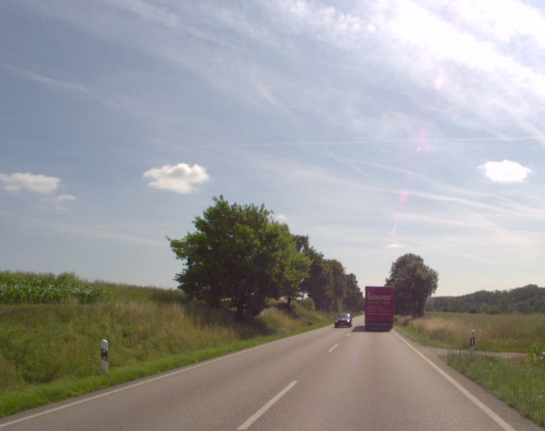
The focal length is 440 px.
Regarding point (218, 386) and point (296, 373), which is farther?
point (296, 373)

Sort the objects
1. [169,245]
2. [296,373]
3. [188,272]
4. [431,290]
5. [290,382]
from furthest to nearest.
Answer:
[431,290] > [188,272] > [169,245] > [296,373] > [290,382]

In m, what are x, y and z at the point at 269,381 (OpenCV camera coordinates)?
(-0.07, 3.66, 9.77)

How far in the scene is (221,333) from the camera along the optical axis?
24703 millimetres

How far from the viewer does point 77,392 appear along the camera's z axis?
921 centimetres

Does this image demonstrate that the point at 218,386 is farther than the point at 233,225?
No

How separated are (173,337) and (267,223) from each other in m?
12.7

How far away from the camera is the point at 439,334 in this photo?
25.5m

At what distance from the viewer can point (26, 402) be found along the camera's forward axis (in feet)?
26.6

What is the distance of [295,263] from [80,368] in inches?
941

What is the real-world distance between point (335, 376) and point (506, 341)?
46.4ft

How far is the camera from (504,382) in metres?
7.54

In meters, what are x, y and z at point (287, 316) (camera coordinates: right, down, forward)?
(1.73, 10.84, 48.77)

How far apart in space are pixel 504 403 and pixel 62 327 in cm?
1446

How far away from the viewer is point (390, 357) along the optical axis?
557 inches

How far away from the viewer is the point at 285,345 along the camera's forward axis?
68.2 feet

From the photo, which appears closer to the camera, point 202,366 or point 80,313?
point 202,366

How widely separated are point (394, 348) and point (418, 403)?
1190 cm

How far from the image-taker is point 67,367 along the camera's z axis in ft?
41.1

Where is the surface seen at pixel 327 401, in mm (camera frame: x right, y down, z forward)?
(920, 3134, 7242)

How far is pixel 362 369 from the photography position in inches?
438

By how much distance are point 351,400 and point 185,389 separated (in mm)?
3803

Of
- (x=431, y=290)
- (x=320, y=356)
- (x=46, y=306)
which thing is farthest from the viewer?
(x=431, y=290)
